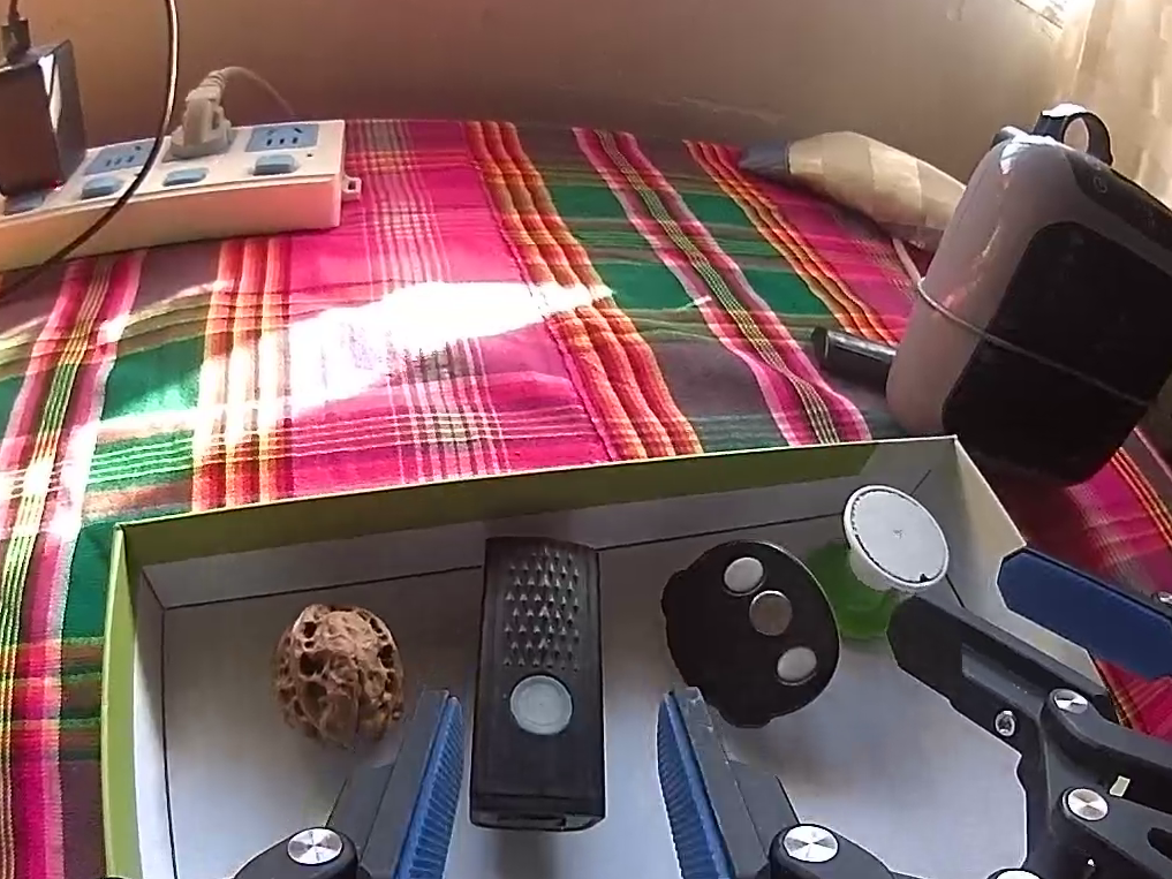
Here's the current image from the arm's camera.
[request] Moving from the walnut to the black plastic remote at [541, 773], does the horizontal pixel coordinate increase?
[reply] Yes.
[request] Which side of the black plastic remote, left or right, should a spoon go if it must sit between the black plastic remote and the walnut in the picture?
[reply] Left.
